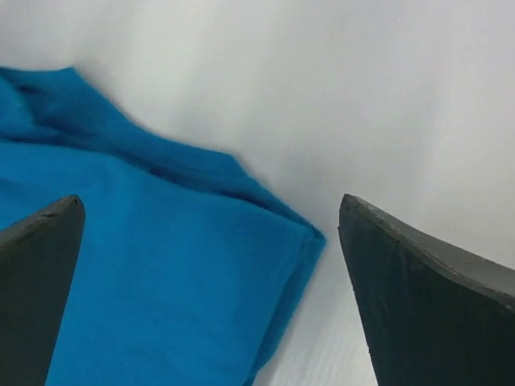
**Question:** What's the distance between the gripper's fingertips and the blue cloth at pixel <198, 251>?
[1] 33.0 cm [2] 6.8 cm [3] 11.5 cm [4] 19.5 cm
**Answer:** [3]

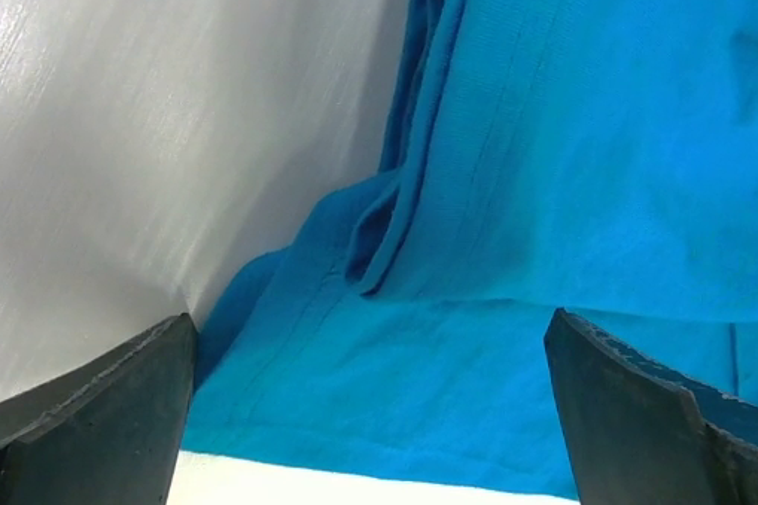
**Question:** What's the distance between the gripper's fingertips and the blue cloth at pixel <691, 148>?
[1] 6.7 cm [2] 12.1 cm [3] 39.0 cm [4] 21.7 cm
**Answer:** [2]

